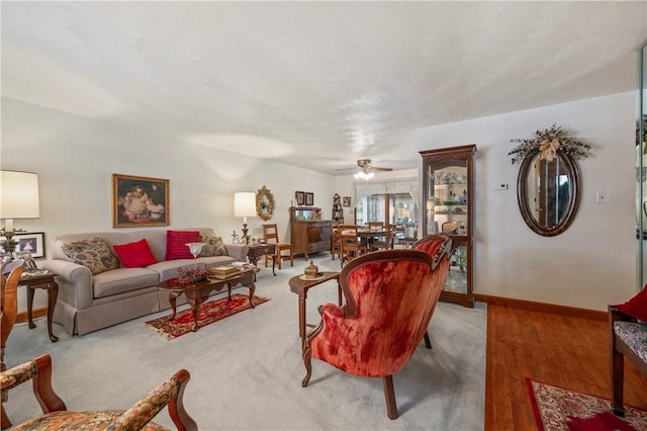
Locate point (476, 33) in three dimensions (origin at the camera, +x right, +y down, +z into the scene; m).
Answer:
(1.06, -1.25, 1.86)

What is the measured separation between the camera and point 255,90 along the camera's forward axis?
106 inches

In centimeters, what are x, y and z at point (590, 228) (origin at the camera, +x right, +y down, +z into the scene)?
(295, 14, 297)

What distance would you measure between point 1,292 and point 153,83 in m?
1.97

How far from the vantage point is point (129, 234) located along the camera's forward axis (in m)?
3.66

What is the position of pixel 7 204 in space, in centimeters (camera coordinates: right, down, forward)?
(-294, -10, 251)

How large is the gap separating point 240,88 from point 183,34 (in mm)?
811

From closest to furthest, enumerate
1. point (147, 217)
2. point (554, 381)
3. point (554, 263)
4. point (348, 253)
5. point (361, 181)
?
point (554, 381)
point (554, 263)
point (147, 217)
point (348, 253)
point (361, 181)

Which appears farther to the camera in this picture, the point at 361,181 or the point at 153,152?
the point at 361,181

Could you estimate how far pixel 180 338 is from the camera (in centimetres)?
253

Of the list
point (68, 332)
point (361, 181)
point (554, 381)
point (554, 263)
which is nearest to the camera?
point (554, 381)

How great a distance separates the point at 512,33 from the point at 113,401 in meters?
3.57

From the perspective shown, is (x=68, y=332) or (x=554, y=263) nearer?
(x=68, y=332)

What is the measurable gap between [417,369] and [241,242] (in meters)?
4.03

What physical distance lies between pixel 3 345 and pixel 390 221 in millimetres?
7850

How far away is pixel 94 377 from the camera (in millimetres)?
1927

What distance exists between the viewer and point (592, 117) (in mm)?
2963

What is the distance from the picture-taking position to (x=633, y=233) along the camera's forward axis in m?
2.79

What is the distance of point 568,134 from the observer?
121 inches

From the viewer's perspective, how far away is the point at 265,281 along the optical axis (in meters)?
4.60

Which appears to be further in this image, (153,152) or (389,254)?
(153,152)

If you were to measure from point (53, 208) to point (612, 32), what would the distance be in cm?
549

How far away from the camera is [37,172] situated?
10.0 ft
